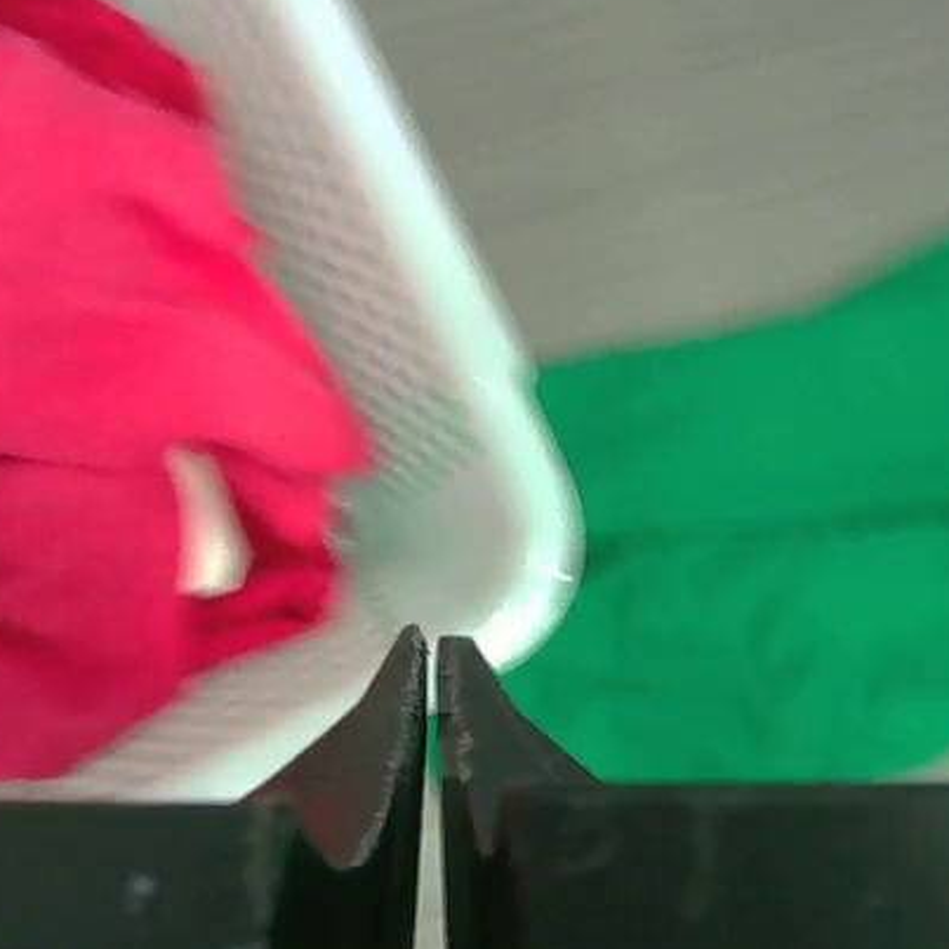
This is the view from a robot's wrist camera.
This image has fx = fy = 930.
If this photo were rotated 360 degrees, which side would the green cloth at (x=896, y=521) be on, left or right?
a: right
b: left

a

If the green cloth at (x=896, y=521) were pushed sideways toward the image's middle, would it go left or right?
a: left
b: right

a

